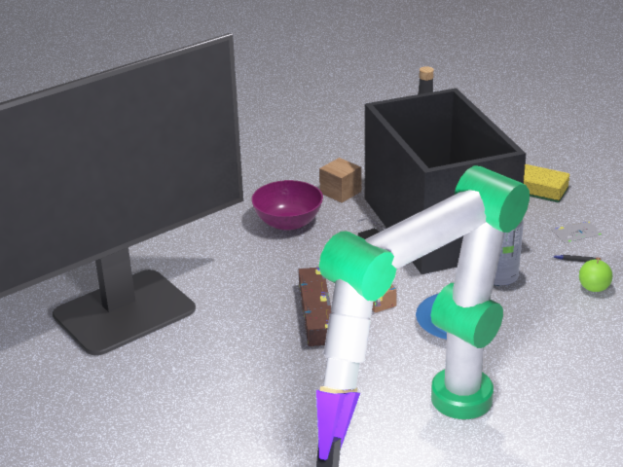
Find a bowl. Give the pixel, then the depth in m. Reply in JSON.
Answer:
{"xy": [287, 203], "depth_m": 2.291}

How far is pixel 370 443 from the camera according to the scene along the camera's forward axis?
5.605 ft

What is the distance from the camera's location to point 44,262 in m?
1.85

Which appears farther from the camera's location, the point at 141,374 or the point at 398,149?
the point at 398,149

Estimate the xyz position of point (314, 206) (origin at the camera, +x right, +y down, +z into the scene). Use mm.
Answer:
(7, -54, 2257)

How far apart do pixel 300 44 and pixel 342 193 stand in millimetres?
853

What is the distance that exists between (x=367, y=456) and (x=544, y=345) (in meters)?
0.41

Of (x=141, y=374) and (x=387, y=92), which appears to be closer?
(x=141, y=374)

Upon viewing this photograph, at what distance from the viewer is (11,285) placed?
1826mm

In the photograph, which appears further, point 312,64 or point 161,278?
point 312,64

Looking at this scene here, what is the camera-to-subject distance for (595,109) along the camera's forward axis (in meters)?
2.65

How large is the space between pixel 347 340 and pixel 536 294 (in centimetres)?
61.2

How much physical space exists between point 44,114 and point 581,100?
145.0cm

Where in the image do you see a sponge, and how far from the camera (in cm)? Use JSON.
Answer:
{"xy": [546, 183], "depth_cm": 229.2}

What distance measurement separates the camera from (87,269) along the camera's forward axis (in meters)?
2.13

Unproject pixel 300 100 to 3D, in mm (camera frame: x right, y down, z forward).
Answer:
(-28, -327, 2732)

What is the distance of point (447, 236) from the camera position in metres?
1.58

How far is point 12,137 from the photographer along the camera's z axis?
1.71 m

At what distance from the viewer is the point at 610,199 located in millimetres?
2301
